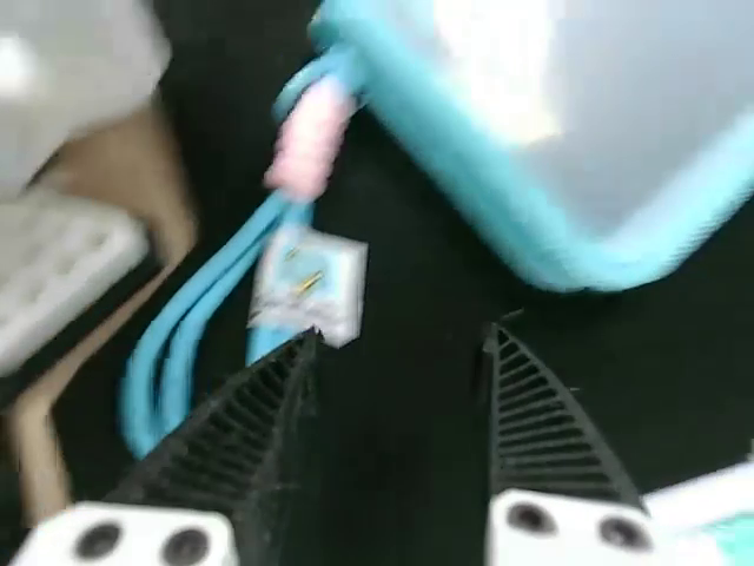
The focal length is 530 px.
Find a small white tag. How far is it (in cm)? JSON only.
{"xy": [312, 271], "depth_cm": 16.3}
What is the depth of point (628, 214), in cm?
17.8
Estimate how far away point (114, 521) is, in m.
0.076
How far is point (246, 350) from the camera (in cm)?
15.8
